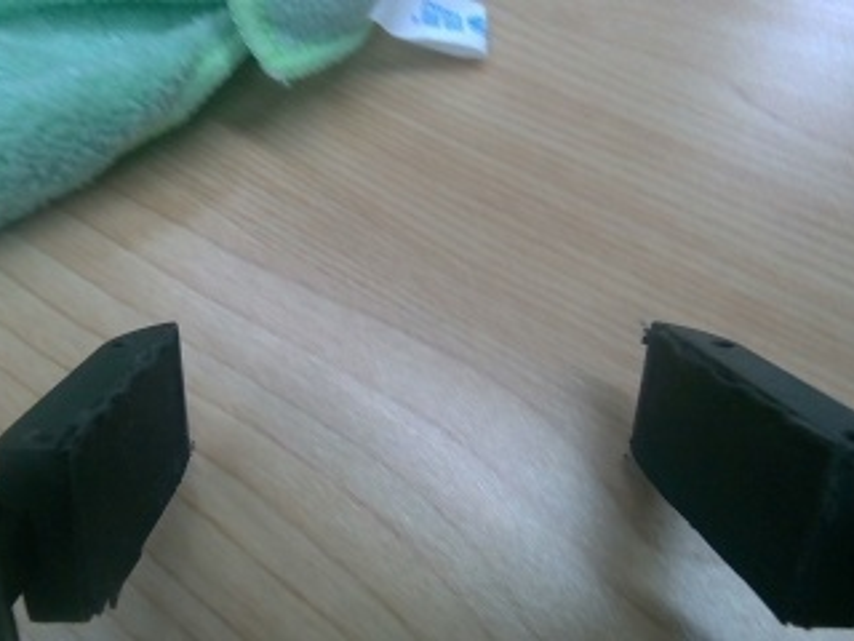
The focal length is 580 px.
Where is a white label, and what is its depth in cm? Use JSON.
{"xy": [460, 30], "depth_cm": 14.4}
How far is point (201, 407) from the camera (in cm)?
10.8
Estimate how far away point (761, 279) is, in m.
0.114
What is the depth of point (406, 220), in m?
0.125
